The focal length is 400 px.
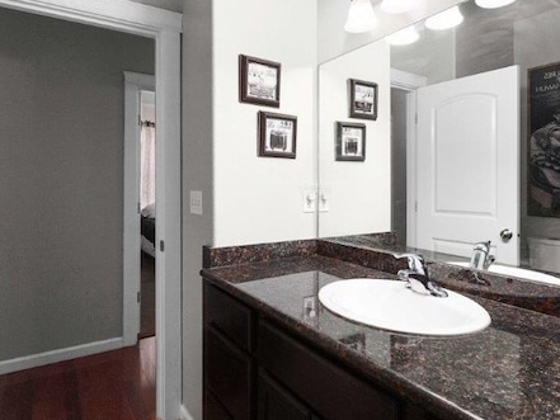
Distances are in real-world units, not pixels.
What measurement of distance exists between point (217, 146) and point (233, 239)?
397 millimetres

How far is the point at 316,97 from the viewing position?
1.92 m

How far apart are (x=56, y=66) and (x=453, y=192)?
2.62m

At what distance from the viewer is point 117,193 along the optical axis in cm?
291

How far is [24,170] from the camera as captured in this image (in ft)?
8.46

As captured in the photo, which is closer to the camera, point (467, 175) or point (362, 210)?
point (467, 175)

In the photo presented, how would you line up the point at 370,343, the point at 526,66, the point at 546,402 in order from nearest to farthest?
the point at 546,402, the point at 370,343, the point at 526,66

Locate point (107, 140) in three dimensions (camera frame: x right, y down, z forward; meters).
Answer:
(-1.24, -0.50, 2.85)

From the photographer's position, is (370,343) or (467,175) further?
(467,175)

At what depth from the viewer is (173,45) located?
1.99 metres

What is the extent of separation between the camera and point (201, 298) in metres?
1.83

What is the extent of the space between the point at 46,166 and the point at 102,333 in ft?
4.01

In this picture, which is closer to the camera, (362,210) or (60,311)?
(362,210)

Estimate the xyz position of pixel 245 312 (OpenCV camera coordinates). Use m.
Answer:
(-0.11, 0.33, 1.29)

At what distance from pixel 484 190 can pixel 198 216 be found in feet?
3.86

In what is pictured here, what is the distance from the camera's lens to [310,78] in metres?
1.91

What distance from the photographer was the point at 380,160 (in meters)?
1.71

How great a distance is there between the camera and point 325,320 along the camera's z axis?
3.33 ft

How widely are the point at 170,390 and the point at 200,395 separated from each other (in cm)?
27

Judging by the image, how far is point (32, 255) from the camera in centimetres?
262

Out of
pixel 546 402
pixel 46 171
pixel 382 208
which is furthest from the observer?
pixel 46 171

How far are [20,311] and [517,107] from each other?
2.93 metres

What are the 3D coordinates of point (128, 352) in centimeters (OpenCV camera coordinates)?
(-108, 102, 291)
